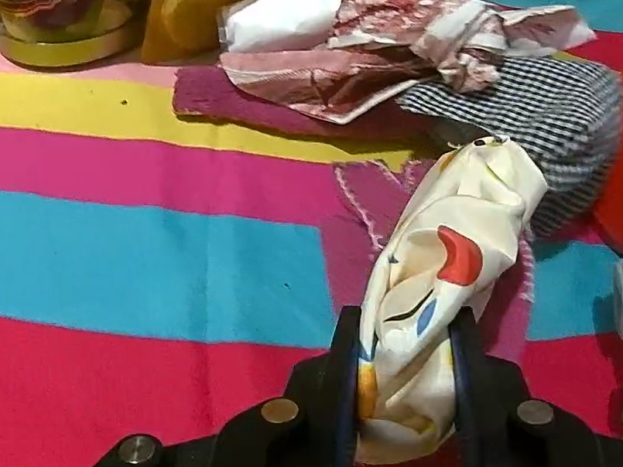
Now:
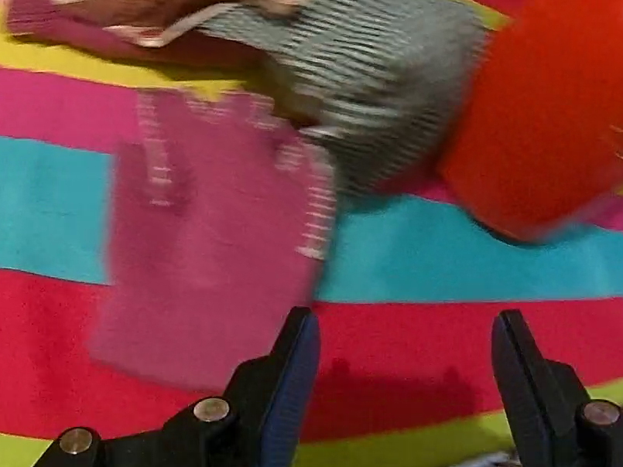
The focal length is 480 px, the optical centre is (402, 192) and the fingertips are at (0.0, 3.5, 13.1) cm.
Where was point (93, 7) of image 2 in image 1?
[271, 86]
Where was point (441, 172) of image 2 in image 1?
[597, 216]
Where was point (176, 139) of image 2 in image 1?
[377, 209]
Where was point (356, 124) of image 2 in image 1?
[558, 182]
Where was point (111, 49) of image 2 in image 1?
[287, 125]
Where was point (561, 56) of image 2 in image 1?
out of view
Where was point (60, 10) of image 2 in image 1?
[233, 90]
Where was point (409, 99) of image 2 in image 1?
[595, 156]
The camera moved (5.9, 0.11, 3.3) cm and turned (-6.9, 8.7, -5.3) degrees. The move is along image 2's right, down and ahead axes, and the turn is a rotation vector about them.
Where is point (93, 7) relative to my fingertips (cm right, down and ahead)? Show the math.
In image 1: (271, 86)
Lens distortion: too large to triangulate
Estimated depth ≈ 19.3 cm
Right of the camera ≈ -15.7 cm
Down from the camera ≈ -9.4 cm
Offset = (right, down, depth) - fingertips = (-15.7, -9.4, 19.3) - (0.0, 3.5, 13.1) = (-15.7, -12.9, 6.2) cm
Between the fingers? no
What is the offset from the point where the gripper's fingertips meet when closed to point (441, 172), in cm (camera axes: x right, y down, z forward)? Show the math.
In image 1: (597, 216)
Lens distortion: too large to triangulate
Estimated depth ≈ 29.5 cm
Right of the camera = (x - centre x) * depth / focal length = (441 - 402) * 29.5 / 480 = 2.4 cm
Down from the camera = (y - centre y) * depth / focal length = (172 - 192) * 29.5 / 480 = -1.2 cm
Offset = (right, down, depth) - fingertips = (2.4, -1.2, 29.5) - (0.0, 3.5, 13.1) = (2.4, -4.7, 16.4) cm
Between the fingers? no
